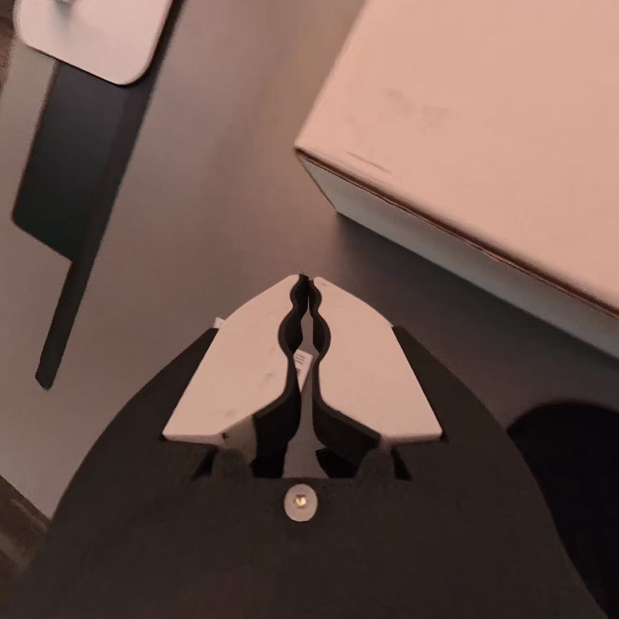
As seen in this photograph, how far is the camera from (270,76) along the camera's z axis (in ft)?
0.715

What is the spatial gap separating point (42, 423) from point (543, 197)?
45.2 centimetres

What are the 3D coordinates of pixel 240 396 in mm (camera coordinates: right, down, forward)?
(-17, 22, 74)

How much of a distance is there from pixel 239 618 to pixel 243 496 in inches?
0.58

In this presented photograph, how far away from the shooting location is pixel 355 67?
0.105 metres

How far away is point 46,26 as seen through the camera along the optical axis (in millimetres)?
263

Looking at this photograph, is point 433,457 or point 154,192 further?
point 154,192

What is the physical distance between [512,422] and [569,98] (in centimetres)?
18.6

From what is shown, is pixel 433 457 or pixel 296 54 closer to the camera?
pixel 433 457

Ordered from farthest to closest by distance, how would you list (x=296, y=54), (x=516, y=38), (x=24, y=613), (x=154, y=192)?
(x=154, y=192) → (x=296, y=54) → (x=516, y=38) → (x=24, y=613)

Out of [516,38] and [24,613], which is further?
[516,38]

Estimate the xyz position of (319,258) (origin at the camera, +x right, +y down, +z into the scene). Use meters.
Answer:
(0.007, -0.039, 0.221)

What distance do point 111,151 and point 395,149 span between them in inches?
10.98

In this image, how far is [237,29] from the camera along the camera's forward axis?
221 millimetres

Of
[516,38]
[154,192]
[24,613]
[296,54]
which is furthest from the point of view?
[154,192]

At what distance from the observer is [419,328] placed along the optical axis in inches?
8.15

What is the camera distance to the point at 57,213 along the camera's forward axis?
0.284 metres

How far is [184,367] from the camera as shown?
0.268 ft

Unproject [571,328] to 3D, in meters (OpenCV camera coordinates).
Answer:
(0.142, 0.010, 0.158)

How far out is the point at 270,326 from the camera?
96 millimetres

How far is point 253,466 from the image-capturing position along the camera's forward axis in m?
0.245

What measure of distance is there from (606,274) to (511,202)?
0.036 meters

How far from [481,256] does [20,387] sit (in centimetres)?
44.6
